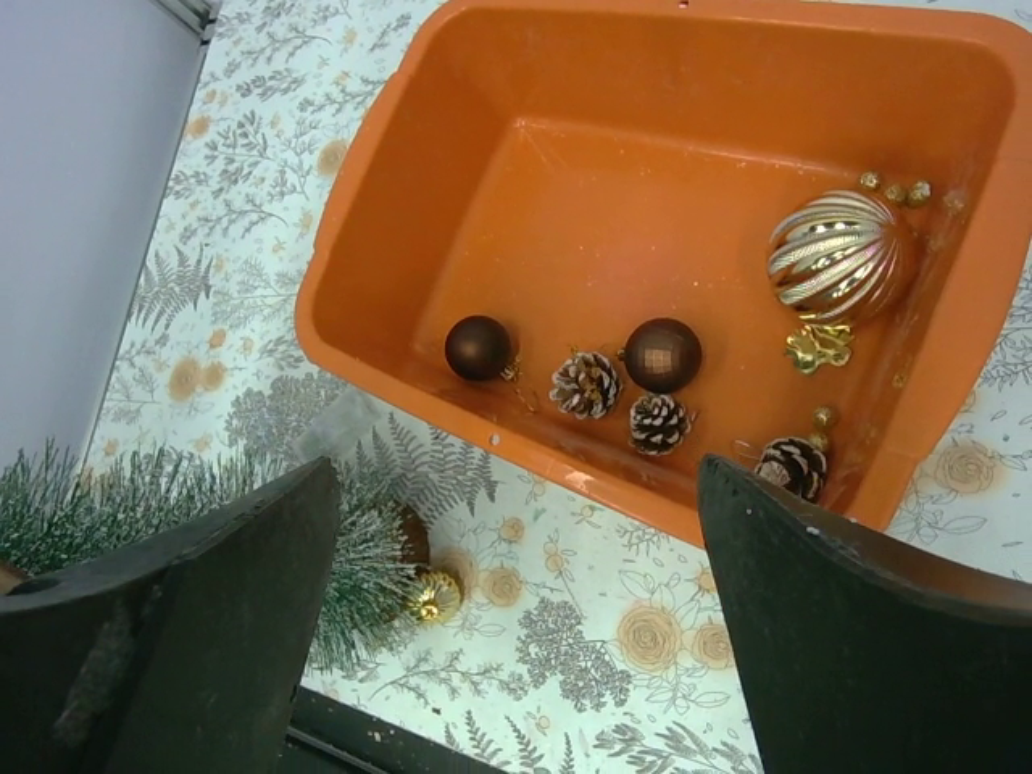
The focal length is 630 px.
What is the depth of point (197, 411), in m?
0.611
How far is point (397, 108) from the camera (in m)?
0.437
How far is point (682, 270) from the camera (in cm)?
43.0
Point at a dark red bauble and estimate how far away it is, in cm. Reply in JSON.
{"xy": [665, 347], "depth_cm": 38.0}
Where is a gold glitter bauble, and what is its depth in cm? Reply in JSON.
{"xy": [439, 597], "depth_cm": 44.0}
